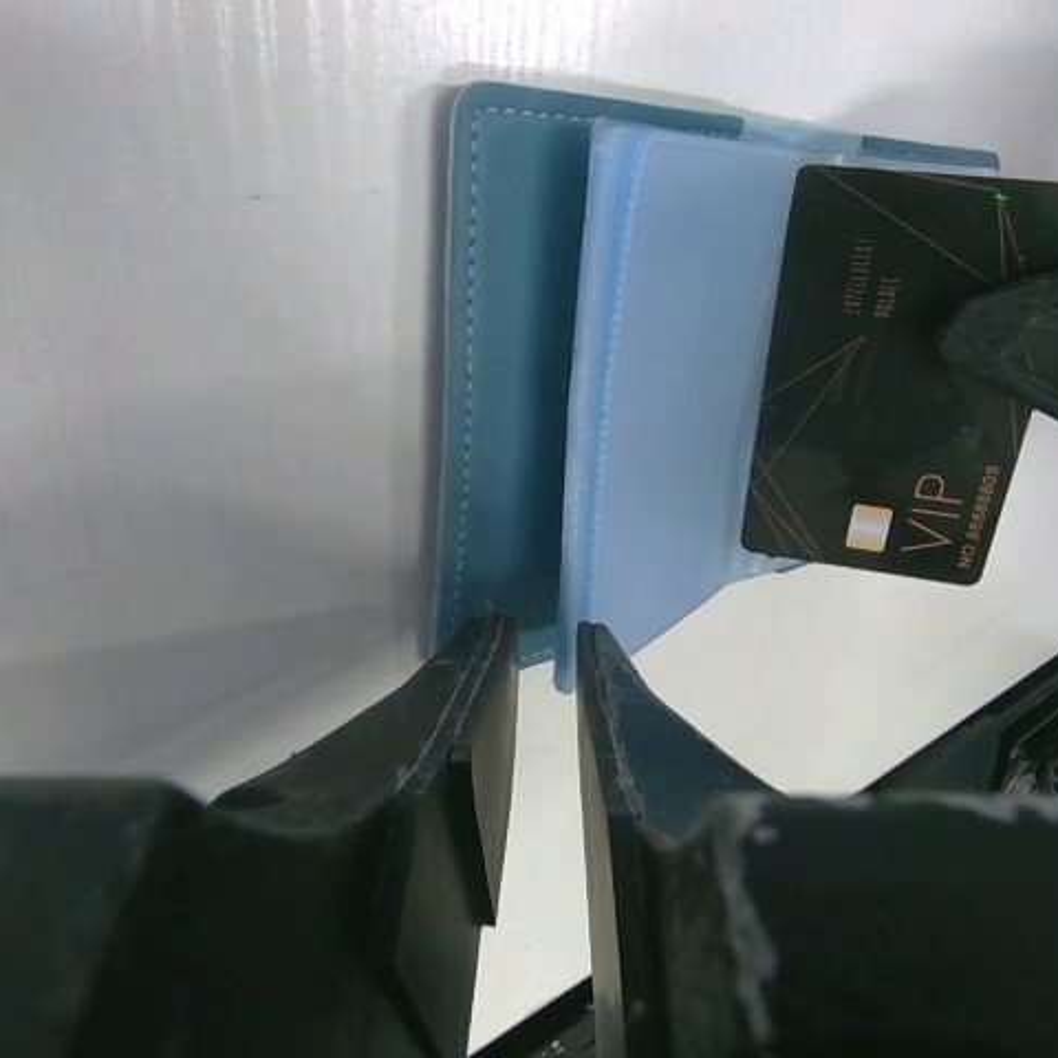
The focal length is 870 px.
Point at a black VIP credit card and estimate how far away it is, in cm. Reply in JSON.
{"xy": [884, 450], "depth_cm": 17.9}
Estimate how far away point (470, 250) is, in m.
0.13
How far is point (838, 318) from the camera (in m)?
0.17
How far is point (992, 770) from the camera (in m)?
0.41
